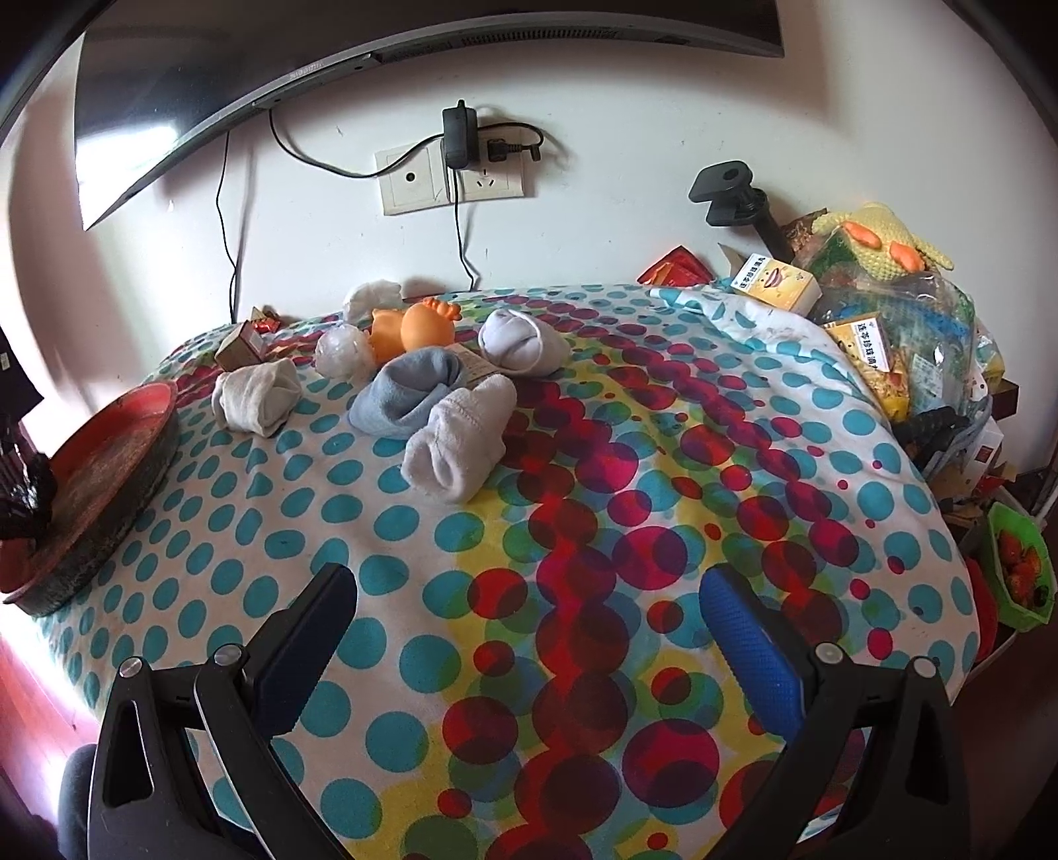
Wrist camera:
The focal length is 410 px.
Which vertical edge of the picture, left or right, is nearest to the small cardboard box near [780, 285]?
A. left B. right
Answer: B.
If you set aside whichever of the orange toy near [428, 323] and the white sock near [449, 458] is farther from the camera, is the white sock near [449, 458] what remains?
A. no B. yes
Answer: B.
With focus locked on the white sock near [449, 458], does the orange toy sit in front of the focus or behind the focus?
A. behind the focus B. in front of the focus
Answer: A.
